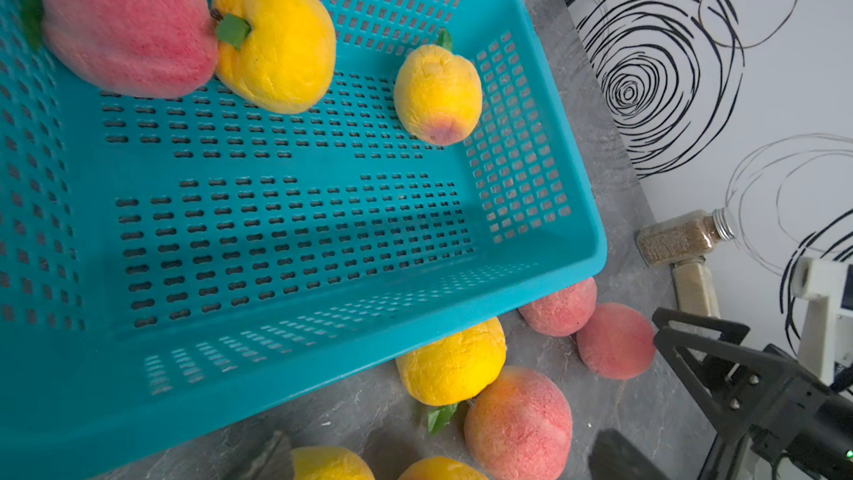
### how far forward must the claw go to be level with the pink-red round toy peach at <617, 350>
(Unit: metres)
0.217

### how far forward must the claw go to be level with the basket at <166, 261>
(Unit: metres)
0.120

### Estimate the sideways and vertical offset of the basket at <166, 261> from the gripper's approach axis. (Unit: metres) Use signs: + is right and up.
-0.155, -0.021

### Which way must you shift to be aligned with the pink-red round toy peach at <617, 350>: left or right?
right

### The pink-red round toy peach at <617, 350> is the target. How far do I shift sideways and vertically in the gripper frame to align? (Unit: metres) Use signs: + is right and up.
0.173, -0.173

